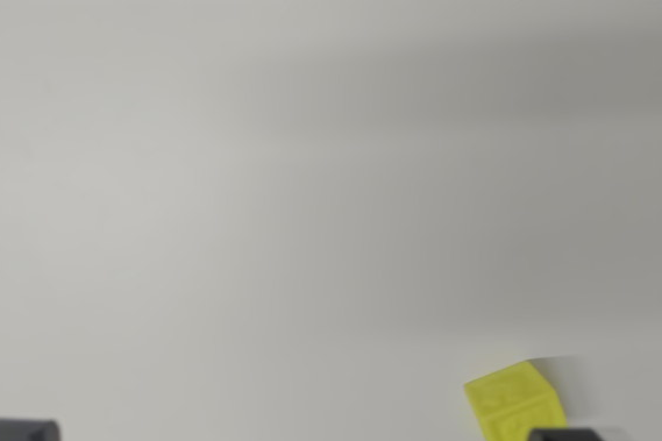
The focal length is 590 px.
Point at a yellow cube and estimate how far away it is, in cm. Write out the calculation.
Position in the image: (513, 400)
Edges: (483, 433), (559, 400)
Apparent span = √((559 - 483)² + (433 - 400)²) = 83 px
True span ≈ 5.7 cm
Depth = focal length · true span / apparent span = 590 · 5.7 / 83 = 40.5 cm
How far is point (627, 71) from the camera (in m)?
0.40
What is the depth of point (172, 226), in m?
0.44
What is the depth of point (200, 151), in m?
0.42
